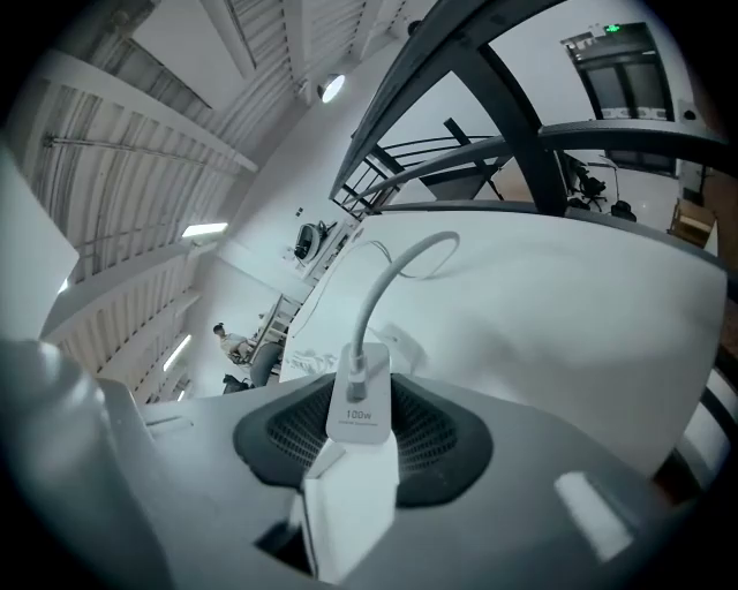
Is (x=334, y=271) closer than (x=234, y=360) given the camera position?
Yes

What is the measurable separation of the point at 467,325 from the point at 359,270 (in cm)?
30.7

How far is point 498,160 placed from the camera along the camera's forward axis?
2.434 metres

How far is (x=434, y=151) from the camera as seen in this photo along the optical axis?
2526mm

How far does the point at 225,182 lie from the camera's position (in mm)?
2442

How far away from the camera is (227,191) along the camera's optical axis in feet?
8.947

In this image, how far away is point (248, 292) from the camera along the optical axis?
368.3 cm

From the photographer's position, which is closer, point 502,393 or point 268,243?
point 502,393

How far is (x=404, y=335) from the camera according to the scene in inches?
7.52

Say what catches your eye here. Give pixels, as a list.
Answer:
- white charger [358,418]

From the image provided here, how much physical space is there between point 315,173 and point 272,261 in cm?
213.8

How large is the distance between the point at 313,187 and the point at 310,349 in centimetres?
377.5

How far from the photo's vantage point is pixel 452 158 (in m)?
0.319

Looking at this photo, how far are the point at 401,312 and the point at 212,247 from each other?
4.203 meters

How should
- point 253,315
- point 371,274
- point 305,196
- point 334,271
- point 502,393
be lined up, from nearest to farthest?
point 502,393 < point 371,274 < point 334,271 < point 305,196 < point 253,315

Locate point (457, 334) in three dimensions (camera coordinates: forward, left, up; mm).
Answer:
(140, -79, -39)

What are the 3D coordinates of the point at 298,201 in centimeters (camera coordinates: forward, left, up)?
(330.7, 144.6, 189.6)

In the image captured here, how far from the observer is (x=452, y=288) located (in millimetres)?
169
